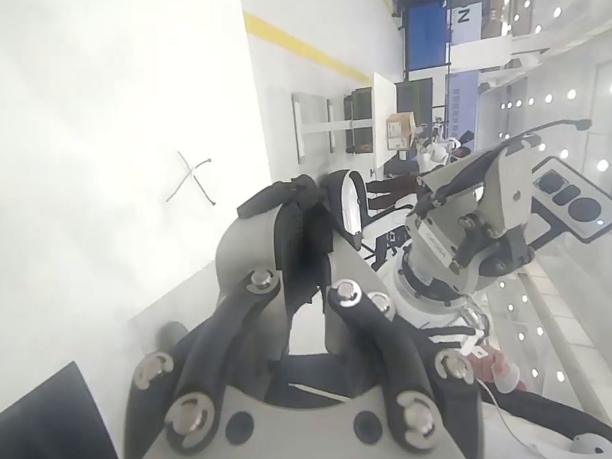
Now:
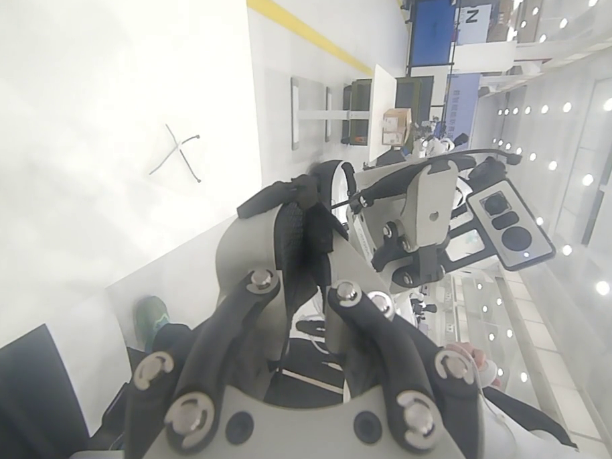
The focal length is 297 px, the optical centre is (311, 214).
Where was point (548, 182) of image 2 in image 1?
hidden
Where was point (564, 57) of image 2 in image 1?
[562, 45]
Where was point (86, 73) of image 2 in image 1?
[99, 107]
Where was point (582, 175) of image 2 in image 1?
[596, 161]
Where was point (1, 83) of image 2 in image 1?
[21, 125]
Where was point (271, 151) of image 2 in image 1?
[278, 167]
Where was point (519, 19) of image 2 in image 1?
[511, 13]
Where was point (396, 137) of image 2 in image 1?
[401, 141]
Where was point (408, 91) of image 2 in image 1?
[408, 95]
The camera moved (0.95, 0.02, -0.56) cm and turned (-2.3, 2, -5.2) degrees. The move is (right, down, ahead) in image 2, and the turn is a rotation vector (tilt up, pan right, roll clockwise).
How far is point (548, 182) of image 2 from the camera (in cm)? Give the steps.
Match in image 1: hidden, so can't triangulate
Depth by eye ≈ 572.0 cm
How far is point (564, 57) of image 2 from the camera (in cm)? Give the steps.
Match in image 1: (562, 45)
Lens distortion: small
Corrected for the turn = (562, 45) rotated by (2.3, -2, 5.2) degrees = (564, 57)
Disparity in x = 564 − 564 = 0 px, too small to triangulate
Depth by eye ≈ 520.2 cm
